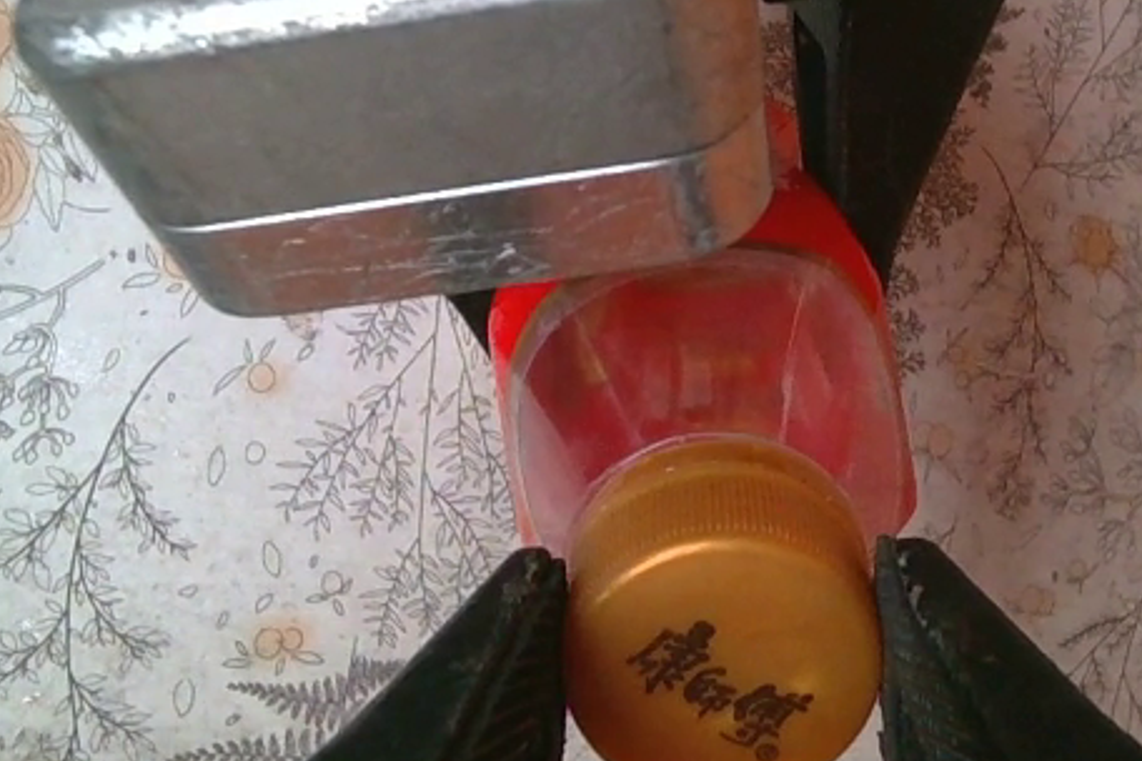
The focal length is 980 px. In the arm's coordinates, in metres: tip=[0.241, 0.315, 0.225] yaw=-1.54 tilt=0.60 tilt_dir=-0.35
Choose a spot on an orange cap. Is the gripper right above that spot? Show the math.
Orange cap: pixel (722, 667)
Where the gripper would land: (720, 588)
Gap right in the picture: about -0.001 m
Gap up in the picture: about -0.005 m
Picture right, in the arm's axes = (cos(yaw), sin(yaw)) = (cos(-1.54), sin(-1.54)) = (0.031, -1.000)
Picture up, in the arm's axes = (-sin(yaw), cos(yaw)) = (1.000, 0.031)
Move = gap right * picture right + gap up * picture up = -0.001 * (0.031, -1.000) + (-0.005) * (1.000, 0.031) = (-0.005, 0.001) m
New position = tip + move = (0.241, 0.315) + (-0.005, 0.001) = (0.236, 0.316) m
Distance to move = sqrt((-0.005)^2 + 0.001^2) = 0.005 m
Lined up (within 0.02 m)? 0.005 < 0.02, so yes
